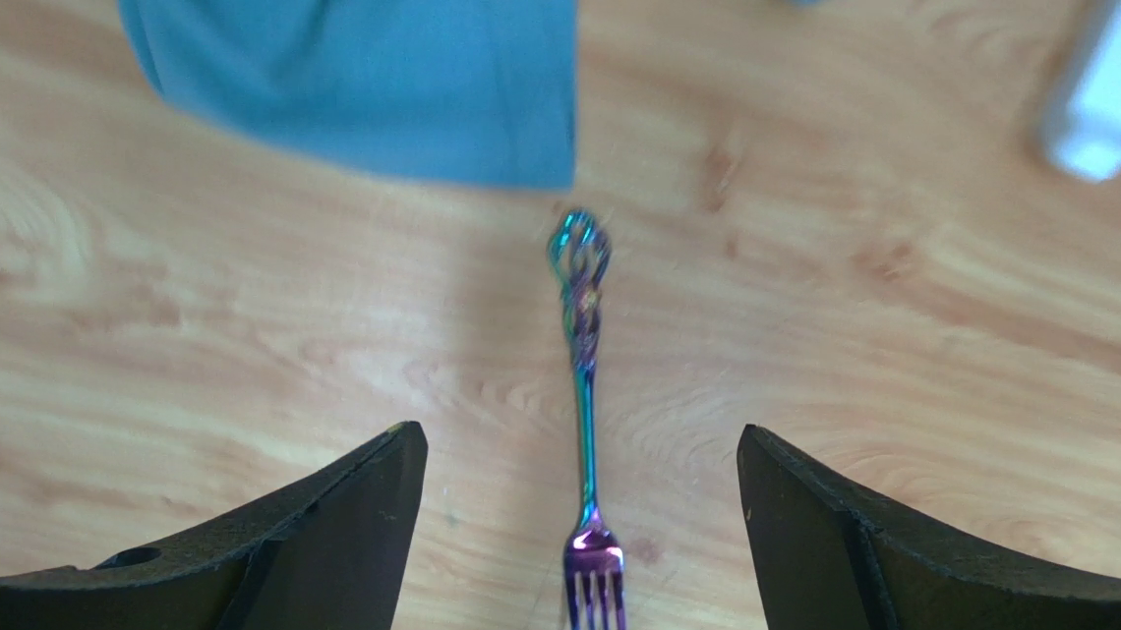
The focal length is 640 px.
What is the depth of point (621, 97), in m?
0.260
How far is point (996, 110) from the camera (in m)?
0.277
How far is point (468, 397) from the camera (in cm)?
27.4
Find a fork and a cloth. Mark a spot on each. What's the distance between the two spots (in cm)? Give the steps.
Fork: at (577, 244), depth: about 26.8 cm
Cloth: at (402, 86), depth: about 24.3 cm
Difference across the image: about 8.7 cm
Depth difference = 26.8 - 24.3 = 2.5 cm
Distance = sqrt(difference across the image^2 + depth difference^2) = sqrt(8.7^2 + 2.5^2) = 9.1 cm
